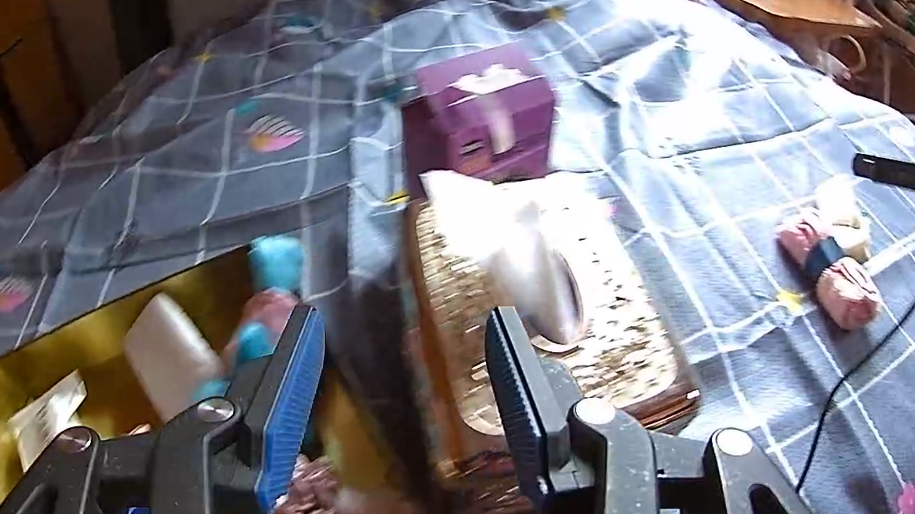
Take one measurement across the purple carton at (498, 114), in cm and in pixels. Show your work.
True span ≈ 11.2 cm
Edge pixels: (404, 131), (554, 105)
Apparent span = √((554 − 404)² + (131 − 105)²) = 152 px
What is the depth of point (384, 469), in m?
0.248
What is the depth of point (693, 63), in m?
0.584
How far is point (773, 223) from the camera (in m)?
0.367
